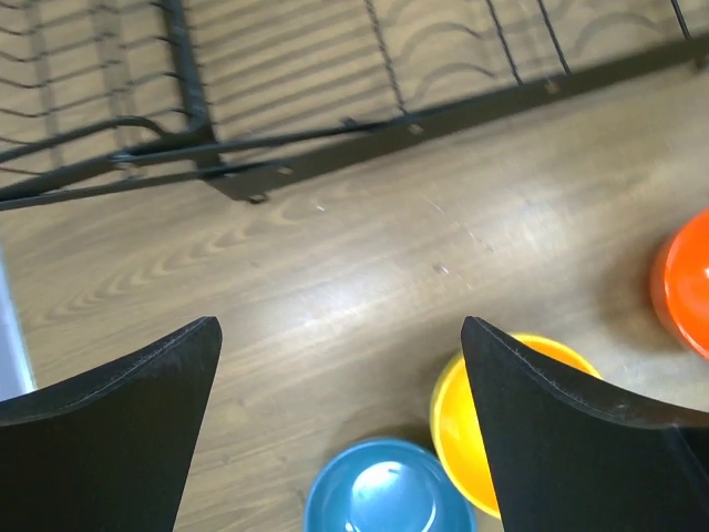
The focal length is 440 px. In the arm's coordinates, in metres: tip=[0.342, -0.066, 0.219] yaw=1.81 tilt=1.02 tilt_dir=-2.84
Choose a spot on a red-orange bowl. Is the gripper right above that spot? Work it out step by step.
Red-orange bowl: pixel (680, 268)
Going straight down, the gripper lands at: (377, 331)
Gap right in the picture ~ 0.213 m
Gap up in the picture ~ 0.041 m
Picture right, in the arm's axes = (cos(yaw), sin(yaw)) = (cos(1.81), sin(1.81)) = (-0.237, 0.972)
Picture up, in the arm's axes = (-sin(yaw), cos(yaw)) = (-0.972, -0.237)
Move = gap right * picture right + gap up * picture up = 0.213 * (-0.237, 0.972) + 0.041 * (-0.972, -0.237) = (-0.090, 0.197) m
New position = tip + move = (0.342, -0.066) + (-0.090, 0.197) = (0.252, 0.131) m
Length of the move = sqrt((-0.090)**2 + 0.197**2) = 0.217 m
Lined up (within 0.02 m)? 0.217 >= 0.02, so no
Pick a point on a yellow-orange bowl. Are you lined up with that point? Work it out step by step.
Yellow-orange bowl: pixel (456, 435)
Going straight down, the gripper lands at: (377, 331)
Gap right in the picture ~ 0.054 m
Gap up in the picture ~ -0.069 m
Picture right, in the arm's axes = (cos(yaw), sin(yaw)) = (cos(1.81), sin(1.81)) = (-0.237, 0.972)
Picture up, in the arm's axes = (-sin(yaw), cos(yaw)) = (-0.972, -0.237)
Move = gap right * picture right + gap up * picture up = 0.054 * (-0.237, 0.972) + (-0.069) * (-0.972, -0.237) = (0.054, 0.069) m
New position = tip + move = (0.342, -0.066) + (0.054, 0.069) = (0.396, 0.003) m
Length of the move = sqrt(0.054**2 + 0.069**2) = 0.088 m
Lined up (within 0.02 m)? 0.088 >= 0.02, so no
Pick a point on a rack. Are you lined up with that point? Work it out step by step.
Rack: pixel (247, 96)
Going straight down, the gripper lands at: (377, 331)
Gap right in the picture ~ -0.111 m
Gap up in the picture ~ 0.204 m
Picture right, in the arm's axes = (cos(yaw), sin(yaw)) = (cos(1.81), sin(1.81)) = (-0.237, 0.972)
Picture up, in the arm's axes = (-sin(yaw), cos(yaw)) = (-0.972, -0.237)
Move = gap right * picture right + gap up * picture up = -0.111 * (-0.237, 0.972) + 0.204 * (-0.972, -0.237) = (-0.172, -0.156) m
New position = tip + move = (0.342, -0.066) + (-0.172, -0.156) = (0.170, -0.222) m
Length of the move = sqrt((-0.172)**2 + (-0.156)**2) = 0.232 m
Lined up (within 0.02 m)? 0.232 >= 0.02, so no
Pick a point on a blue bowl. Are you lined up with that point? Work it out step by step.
Blue bowl: pixel (384, 484)
Going straight down, the gripper lands at: (377, 331)
Gap right in the picture ~ 0.004 m
Gap up in the picture ~ -0.116 m
Picture right, in the arm's axes = (cos(yaw), sin(yaw)) = (cos(1.81), sin(1.81)) = (-0.237, 0.972)
Picture up, in the arm's axes = (-sin(yaw), cos(yaw)) = (-0.972, -0.237)
Move = gap right * picture right + gap up * picture up = 0.004 * (-0.237, 0.972) + (-0.116) * (-0.972, -0.237) = (0.112, 0.031) m
New position = tip + move = (0.342, -0.066) + (0.112, 0.031) = (0.454, -0.035) m
Length of the move = sqrt(0.112**2 + 0.031**2) = 0.116 m
Lined up (within 0.02 m)? 0.116 >= 0.02, so no
